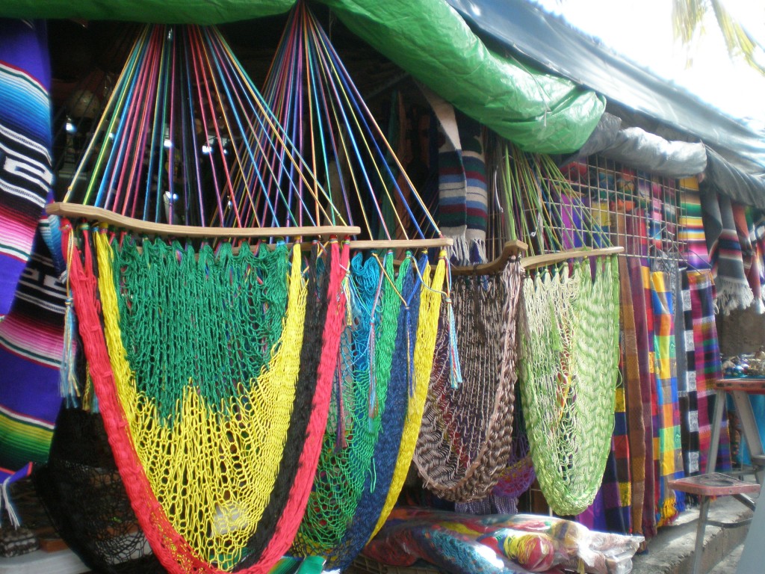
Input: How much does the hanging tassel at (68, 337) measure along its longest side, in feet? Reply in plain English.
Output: Estimated 1.7ft.
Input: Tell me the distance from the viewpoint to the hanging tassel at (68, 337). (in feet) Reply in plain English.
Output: The hanging tassel at (68, 337) sits about 9.1ft away.
